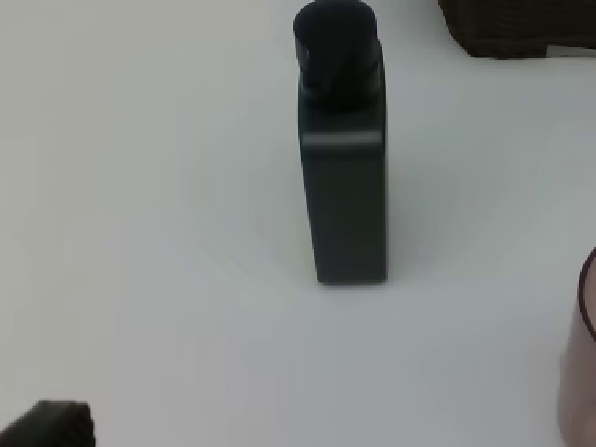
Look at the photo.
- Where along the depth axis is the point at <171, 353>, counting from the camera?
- 42.5 centimeters
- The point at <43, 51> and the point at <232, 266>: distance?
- 19.3 centimeters
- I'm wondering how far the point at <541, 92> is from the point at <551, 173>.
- 5.8 centimeters
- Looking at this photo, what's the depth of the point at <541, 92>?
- 50.5 centimeters
